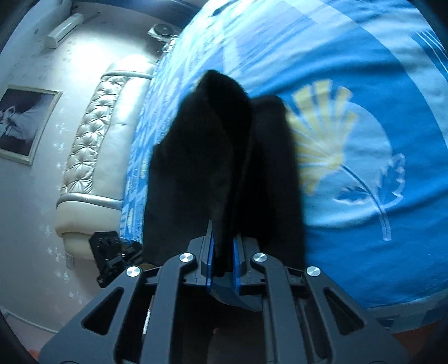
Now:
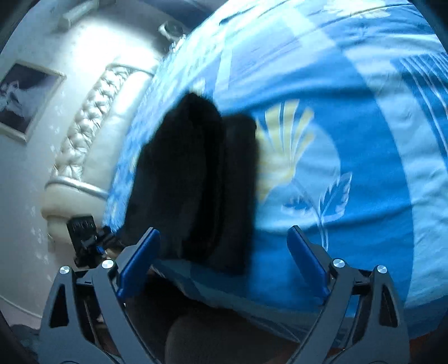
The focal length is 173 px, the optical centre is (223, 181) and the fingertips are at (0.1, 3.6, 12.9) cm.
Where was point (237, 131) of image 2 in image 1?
[266, 115]
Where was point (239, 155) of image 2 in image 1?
[274, 143]
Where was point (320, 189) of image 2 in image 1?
[373, 174]
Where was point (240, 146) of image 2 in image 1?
[273, 132]
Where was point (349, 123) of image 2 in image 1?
[389, 100]
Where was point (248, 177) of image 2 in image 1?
[289, 168]
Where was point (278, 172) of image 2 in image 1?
[323, 160]
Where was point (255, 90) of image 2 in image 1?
[275, 71]
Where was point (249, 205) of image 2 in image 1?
[296, 200]
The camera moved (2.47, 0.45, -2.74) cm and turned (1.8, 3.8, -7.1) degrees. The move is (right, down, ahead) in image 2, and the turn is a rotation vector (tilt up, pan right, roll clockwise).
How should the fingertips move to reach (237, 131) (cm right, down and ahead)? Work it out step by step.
Same point in image 1: (266, 115)
Lens distortion: too large to triangulate
Depth ~ 19.0 cm
Right of the camera ~ 1.5 cm
Down from the camera ~ -5.7 cm
From the fingertips = (right, down, depth) - fingertips = (1.5, -5.7, 19.0) - (0.1, 3.6, 12.9) = (1.4, -9.3, 6.1) cm
Between the fingers? no
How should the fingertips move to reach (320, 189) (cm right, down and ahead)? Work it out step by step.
Same point in image 1: (373, 174)
Lens distortion: too large to triangulate
Depth ~ 12.3 cm
Right of the camera ~ 7.8 cm
Down from the camera ~ 0.7 cm
From the fingertips = (right, down, depth) - fingertips = (7.8, 0.7, 12.3) - (0.1, 3.6, 12.9) = (7.7, -2.9, -0.6) cm
Between the fingers? no
